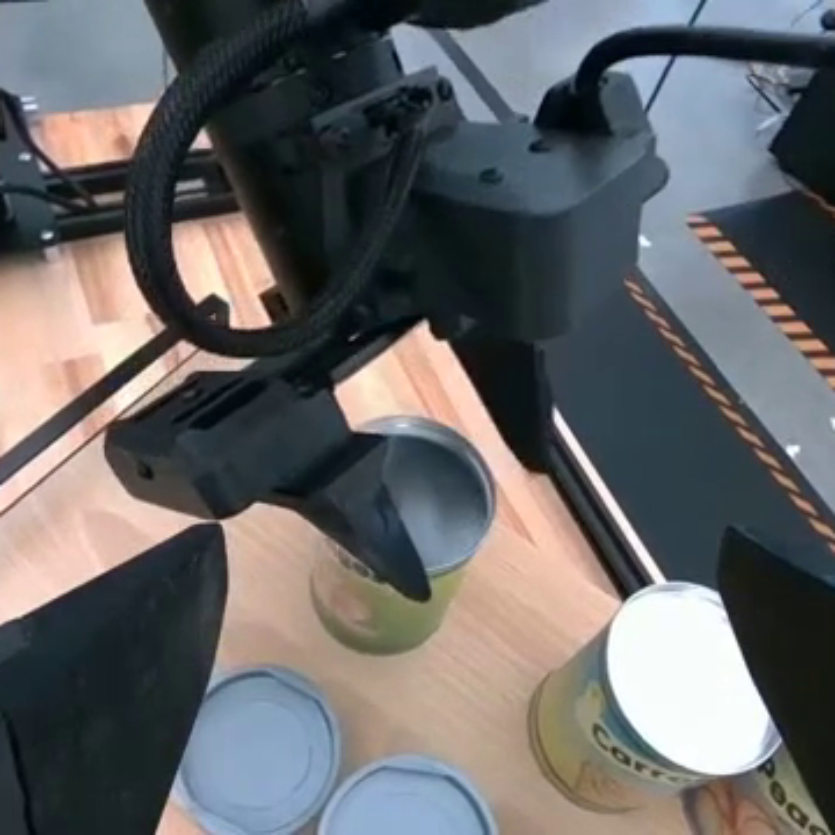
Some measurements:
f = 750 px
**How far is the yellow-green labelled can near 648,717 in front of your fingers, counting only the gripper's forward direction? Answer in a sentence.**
To be level with the yellow-green labelled can near 648,717, the gripper must still advance 10.8 centimetres.

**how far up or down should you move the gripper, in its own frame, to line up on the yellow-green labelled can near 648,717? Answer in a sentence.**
In the tool frame, the vertical correction needed to align with the yellow-green labelled can near 648,717 is 12.9 centimetres down.

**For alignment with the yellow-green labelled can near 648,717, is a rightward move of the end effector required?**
yes

